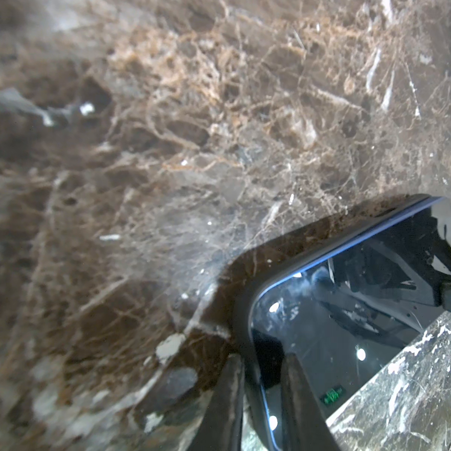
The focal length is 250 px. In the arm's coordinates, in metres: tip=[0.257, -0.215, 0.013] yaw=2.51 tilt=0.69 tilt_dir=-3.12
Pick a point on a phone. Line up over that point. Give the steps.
Phone: at (345, 303)
Where the gripper would land: (258, 371)
Error right in the image ≈ 0.045 m
Error up in the image ≈ 0.016 m
Image right, in the arm's axes = (cos(yaw), sin(yaw)) = (cos(2.51), sin(2.51)) = (-0.807, 0.590)
Image up, in the arm's axes = (-sin(yaw), cos(yaw)) = (-0.590, -0.807)
Move = error right × image right + error up × image up = 0.045 × (-0.807, 0.590) + 0.016 × (-0.590, -0.807) = (-0.046, 0.014) m
Target = tip + move = (0.257, -0.215) + (-0.046, 0.014) = (0.211, -0.201) m
Distance to move = √((-0.046)² + 0.014²) = 0.048 m
Lined up before moving (within 0.02 m)? 0.048 ≥ 0.02, so no
